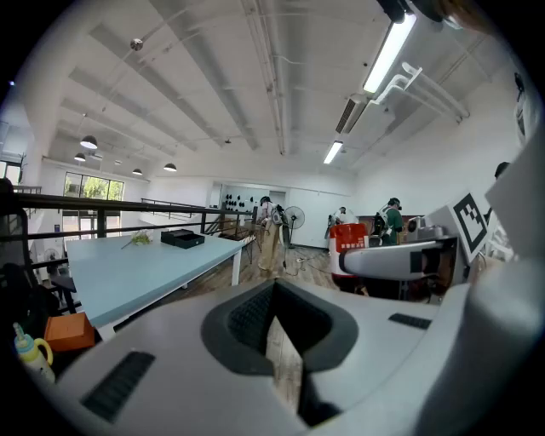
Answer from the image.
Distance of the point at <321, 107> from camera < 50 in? No.
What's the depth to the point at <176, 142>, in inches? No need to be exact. About 157 in.
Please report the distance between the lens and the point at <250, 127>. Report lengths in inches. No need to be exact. Close to 136 in.
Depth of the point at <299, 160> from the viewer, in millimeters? 4600 mm, roughly.
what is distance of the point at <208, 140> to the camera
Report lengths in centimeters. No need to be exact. About 434 cm.
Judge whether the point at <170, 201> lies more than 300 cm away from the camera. Yes.
